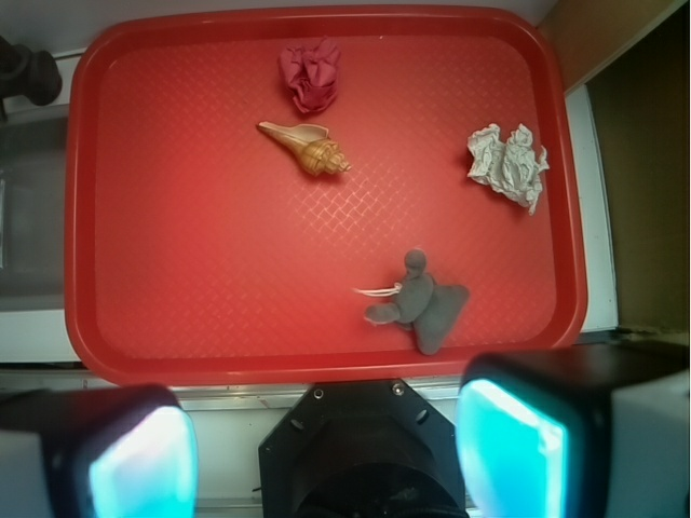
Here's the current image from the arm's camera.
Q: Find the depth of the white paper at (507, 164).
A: Approx. 0.268 m.
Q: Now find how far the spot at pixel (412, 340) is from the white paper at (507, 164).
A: Approx. 0.155 m.
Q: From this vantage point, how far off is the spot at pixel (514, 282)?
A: Approx. 0.289 m.
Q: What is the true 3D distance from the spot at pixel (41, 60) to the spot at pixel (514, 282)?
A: Approx. 0.455 m.
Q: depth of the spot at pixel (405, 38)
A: Approx. 0.306 m.
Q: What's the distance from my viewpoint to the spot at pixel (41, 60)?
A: Approx. 0.287 m.
